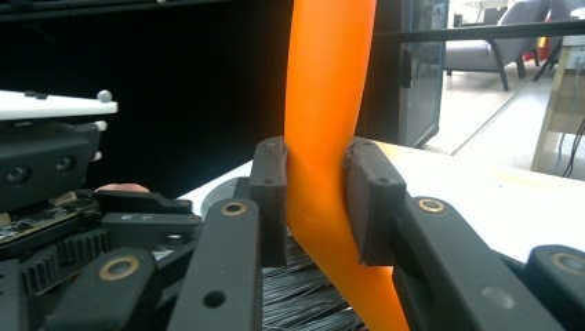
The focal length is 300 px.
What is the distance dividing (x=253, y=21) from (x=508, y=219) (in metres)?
1.17

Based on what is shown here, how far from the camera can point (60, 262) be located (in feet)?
0.44

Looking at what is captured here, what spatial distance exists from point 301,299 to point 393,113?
1375 mm

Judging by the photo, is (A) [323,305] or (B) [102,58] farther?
(B) [102,58]

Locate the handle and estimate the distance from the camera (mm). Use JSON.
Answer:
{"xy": [324, 124], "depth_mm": 93}

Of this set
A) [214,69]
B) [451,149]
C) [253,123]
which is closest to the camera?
[214,69]

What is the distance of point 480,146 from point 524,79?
1941mm

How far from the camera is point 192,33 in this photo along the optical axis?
41.49 inches

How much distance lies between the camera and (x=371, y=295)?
4.36 inches

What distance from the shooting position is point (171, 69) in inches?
40.59

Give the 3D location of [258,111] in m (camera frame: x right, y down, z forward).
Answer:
(-0.148, -0.252, 1.362)

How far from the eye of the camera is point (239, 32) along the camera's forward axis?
1.19 m

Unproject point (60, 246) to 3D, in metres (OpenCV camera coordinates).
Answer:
(-0.105, 0.036, 0.135)

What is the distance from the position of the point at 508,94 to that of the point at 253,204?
11.393ft

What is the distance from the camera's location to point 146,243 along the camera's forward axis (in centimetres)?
15.3

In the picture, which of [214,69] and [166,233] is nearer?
[166,233]

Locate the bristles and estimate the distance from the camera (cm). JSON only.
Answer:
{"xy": [304, 293], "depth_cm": 30.4}

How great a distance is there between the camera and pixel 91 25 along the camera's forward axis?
84.0 centimetres

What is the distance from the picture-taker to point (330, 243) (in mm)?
102
